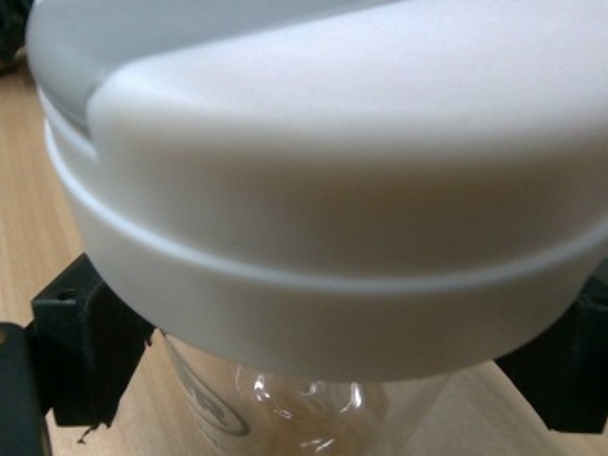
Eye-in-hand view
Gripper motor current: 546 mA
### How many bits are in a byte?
Eight bits

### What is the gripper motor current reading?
546 mA

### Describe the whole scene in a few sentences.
A clear container with a white and grey lid fills most of the view, seen close up from above. Black gripper parts sit on both sides of it, near the bottom of the photo. Behind it is a light brown surface with a wood grain look.

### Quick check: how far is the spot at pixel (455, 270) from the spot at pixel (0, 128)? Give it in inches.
12.2 inches

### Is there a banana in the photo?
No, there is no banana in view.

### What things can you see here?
A clear container with a white and grey lid, black gripper parts, and a light wood-look surface.

